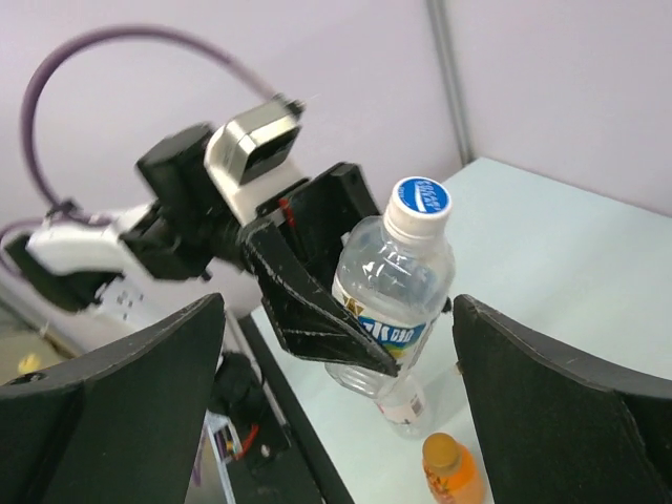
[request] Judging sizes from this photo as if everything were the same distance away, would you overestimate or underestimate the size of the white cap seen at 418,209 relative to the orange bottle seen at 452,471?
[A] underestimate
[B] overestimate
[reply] [B]
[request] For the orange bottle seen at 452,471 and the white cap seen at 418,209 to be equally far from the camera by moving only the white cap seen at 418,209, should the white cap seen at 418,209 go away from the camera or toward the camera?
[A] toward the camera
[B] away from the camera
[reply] [B]
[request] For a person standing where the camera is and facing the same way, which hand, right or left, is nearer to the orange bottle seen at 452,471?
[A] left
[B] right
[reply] [B]
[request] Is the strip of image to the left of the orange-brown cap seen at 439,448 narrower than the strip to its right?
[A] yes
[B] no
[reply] [B]
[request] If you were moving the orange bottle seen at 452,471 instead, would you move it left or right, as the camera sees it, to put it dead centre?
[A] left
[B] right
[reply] [A]
